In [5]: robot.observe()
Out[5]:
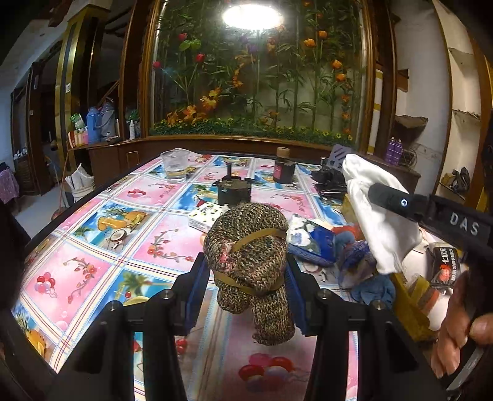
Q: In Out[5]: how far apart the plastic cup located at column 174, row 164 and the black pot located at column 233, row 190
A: about 22.4 centimeters
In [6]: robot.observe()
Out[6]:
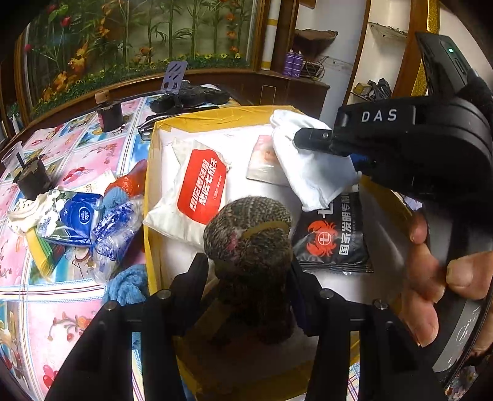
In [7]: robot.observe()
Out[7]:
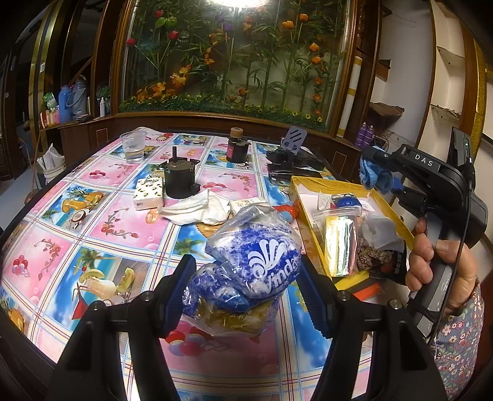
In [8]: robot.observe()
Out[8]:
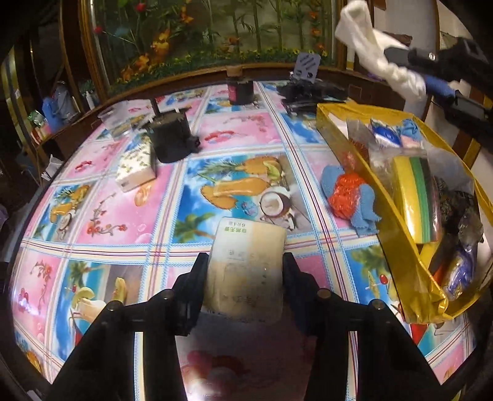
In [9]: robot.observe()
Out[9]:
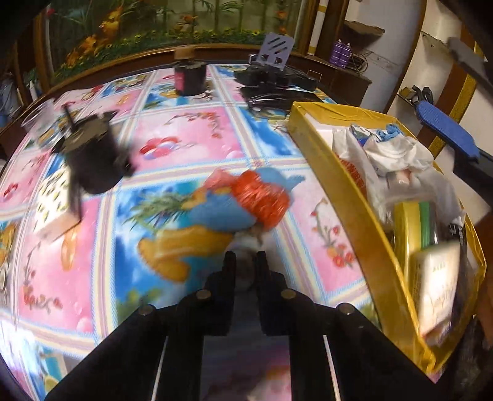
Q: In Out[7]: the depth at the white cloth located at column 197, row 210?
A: about 28.8 centimeters
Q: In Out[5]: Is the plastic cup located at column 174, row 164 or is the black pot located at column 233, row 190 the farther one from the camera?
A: the plastic cup
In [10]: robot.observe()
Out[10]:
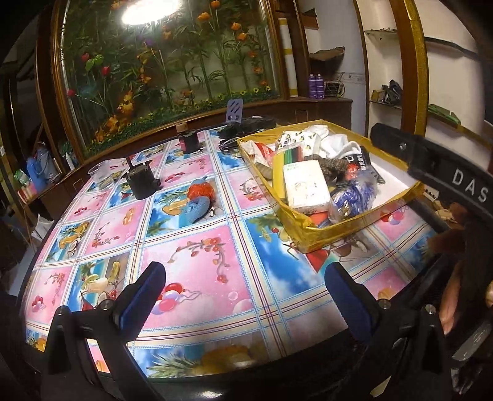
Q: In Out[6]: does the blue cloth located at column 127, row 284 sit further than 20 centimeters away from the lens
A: nope
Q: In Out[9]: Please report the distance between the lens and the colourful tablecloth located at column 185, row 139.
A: about 20.2 centimeters
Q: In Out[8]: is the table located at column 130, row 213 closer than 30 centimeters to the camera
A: yep
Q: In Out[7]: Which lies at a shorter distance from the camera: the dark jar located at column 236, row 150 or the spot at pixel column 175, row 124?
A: the dark jar located at column 236, row 150
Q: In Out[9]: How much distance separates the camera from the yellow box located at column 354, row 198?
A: about 13.2 centimeters
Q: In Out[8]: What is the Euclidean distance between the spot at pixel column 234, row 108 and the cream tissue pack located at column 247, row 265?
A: about 36.3 centimeters
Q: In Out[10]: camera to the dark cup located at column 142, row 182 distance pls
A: about 34.0 centimeters
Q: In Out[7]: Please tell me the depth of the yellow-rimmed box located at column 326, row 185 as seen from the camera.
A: about 41.0 centimeters
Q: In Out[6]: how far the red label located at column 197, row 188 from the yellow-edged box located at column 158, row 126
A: about 16.1 centimeters
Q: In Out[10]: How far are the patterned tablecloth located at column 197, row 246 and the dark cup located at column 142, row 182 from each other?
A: about 20.9 centimeters
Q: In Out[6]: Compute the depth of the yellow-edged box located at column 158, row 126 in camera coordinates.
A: about 24.1 centimeters
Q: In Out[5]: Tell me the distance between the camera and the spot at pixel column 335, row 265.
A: about 23.8 centimeters
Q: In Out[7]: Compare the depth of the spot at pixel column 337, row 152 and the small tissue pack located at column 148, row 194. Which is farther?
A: the spot at pixel column 337, row 152
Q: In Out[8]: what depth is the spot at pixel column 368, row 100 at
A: about 102.4 centimeters
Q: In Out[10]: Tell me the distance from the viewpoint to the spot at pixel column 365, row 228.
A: about 20.4 centimeters
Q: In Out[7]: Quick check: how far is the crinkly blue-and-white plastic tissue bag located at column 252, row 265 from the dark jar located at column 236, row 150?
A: about 44.4 centimeters
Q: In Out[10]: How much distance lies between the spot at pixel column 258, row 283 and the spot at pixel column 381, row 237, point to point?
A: about 15.9 centimeters
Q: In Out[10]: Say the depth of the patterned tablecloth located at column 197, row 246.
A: about 23.2 centimeters
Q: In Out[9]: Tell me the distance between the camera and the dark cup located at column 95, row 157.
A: about 12.0 centimeters
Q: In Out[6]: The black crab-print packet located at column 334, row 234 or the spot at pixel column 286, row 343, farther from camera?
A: the black crab-print packet located at column 334, row 234
